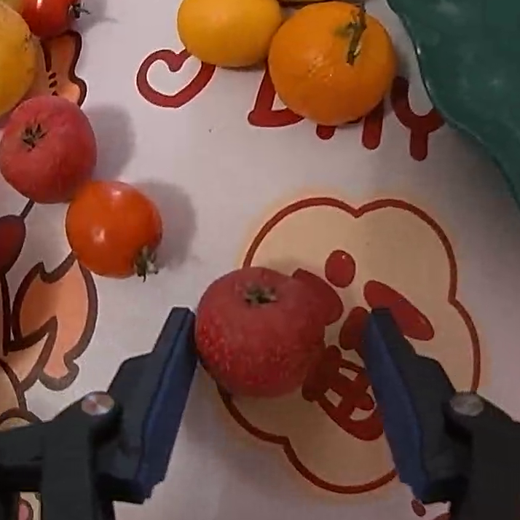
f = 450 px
Operator: In the camera's image, would moving the mandarin at (331, 61) straight to the right head it toward the orange tomato at (112, 226)?
Robot: no
Operator: If you swept your gaze across the photo from one side edge to the other, which edge, right or left, should you start from to reach the orange tomato at (112, 226) as early as possible?
Robot: left
Operator: If someone viewed this photo upside down, would the mandarin at (331, 61) look higher than the small red fruit at (260, 331) to them?
Robot: no
